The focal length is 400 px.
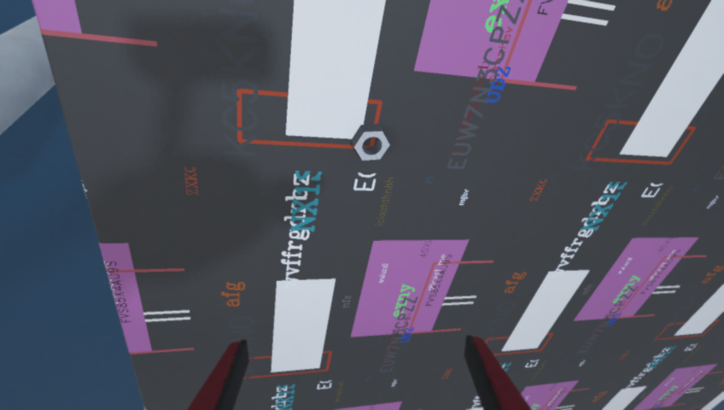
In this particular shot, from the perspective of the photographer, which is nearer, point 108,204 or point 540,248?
point 108,204

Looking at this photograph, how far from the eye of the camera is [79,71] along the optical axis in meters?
0.266

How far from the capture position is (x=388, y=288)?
460 millimetres

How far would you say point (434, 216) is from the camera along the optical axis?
0.408m

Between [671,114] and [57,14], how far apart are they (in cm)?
50.5

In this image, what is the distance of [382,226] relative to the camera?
0.402 metres

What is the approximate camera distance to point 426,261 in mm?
446

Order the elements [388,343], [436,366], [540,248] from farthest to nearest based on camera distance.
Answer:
1. [436,366]
2. [388,343]
3. [540,248]

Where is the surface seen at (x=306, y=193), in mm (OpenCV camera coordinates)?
(-50, -10, 359)

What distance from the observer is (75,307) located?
141.1cm

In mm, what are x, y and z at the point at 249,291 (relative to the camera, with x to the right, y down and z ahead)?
(-116, 90, 418)

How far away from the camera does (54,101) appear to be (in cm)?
100.3

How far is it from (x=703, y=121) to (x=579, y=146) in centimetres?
13.5

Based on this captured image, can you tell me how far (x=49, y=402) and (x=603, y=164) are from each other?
2182 millimetres

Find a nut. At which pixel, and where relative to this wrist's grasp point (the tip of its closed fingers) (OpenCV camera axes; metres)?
[373,149], offset (0.011, -0.088, 0.221)

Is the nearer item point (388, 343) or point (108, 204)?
point (108, 204)

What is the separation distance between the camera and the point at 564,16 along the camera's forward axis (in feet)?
1.018

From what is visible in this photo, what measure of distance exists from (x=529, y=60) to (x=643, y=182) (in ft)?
0.737
